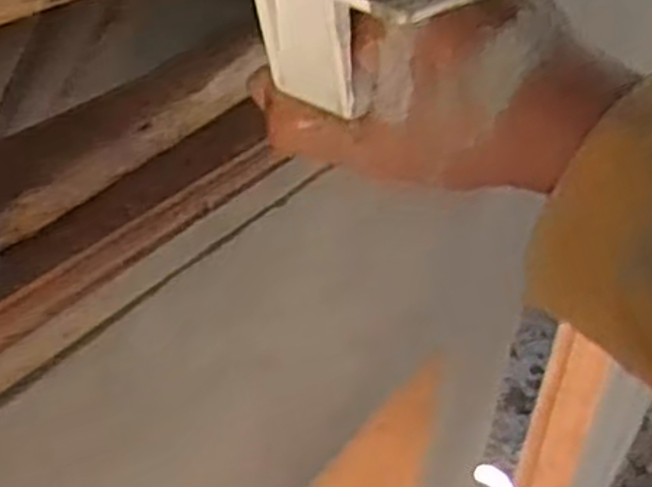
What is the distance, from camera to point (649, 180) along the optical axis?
285mm

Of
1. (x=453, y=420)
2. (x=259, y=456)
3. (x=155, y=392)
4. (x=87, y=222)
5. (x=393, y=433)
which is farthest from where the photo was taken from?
(x=453, y=420)

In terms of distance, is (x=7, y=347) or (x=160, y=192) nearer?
(x=7, y=347)

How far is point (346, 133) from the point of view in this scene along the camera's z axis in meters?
0.301

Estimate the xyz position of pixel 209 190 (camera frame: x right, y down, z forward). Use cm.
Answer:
(-4.8, -2.2, 38.8)

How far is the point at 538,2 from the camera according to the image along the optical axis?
0.994 ft

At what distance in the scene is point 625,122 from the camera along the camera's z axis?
287 mm

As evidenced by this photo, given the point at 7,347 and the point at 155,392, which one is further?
the point at 155,392

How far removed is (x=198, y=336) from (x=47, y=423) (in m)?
0.092

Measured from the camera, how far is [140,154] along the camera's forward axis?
1.223 ft

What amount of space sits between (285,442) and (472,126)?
1.066 feet

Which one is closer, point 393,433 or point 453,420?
point 393,433

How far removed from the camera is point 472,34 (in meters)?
0.284

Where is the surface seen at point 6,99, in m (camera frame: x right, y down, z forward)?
(-0.248, -0.112, 0.718)

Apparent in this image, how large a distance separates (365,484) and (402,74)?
2.320 ft

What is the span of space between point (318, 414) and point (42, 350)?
0.312 meters

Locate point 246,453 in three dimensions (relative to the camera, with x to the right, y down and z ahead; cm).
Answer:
(-4.4, 11.6, 52.1)

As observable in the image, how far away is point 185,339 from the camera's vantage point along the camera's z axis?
401 mm

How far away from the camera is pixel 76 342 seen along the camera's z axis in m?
0.331

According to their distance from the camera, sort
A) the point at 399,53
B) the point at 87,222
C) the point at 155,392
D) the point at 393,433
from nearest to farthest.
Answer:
the point at 399,53, the point at 87,222, the point at 155,392, the point at 393,433

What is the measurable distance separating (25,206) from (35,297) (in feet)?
0.108

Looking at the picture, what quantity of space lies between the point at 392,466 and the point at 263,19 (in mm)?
667

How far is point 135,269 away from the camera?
0.358 meters
